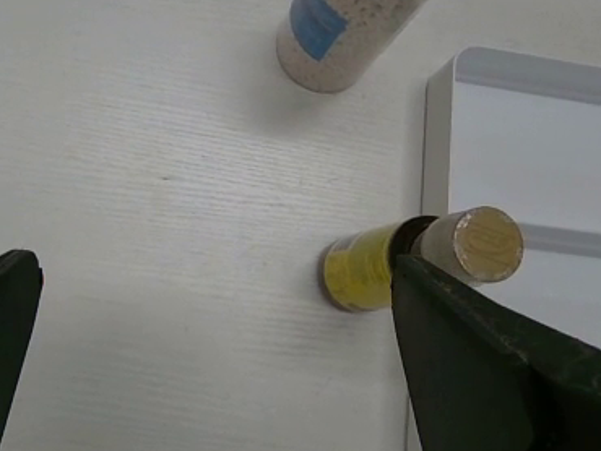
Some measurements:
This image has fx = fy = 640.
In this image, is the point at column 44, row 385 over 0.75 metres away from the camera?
No.
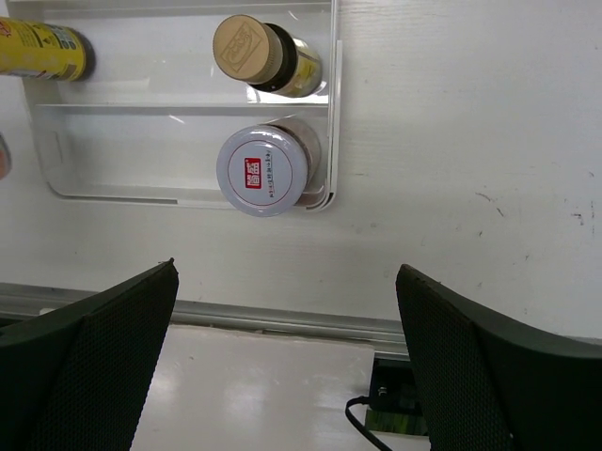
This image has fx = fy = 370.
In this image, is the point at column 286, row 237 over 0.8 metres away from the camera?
No.
